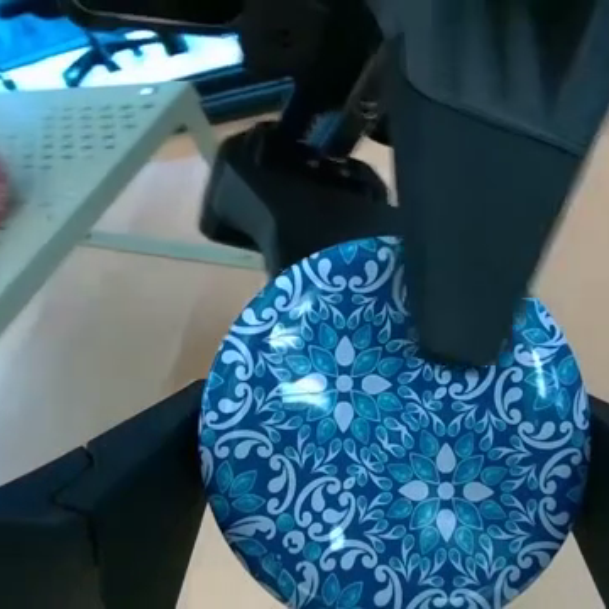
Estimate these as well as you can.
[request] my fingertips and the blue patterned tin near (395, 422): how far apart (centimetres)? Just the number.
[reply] 2.3
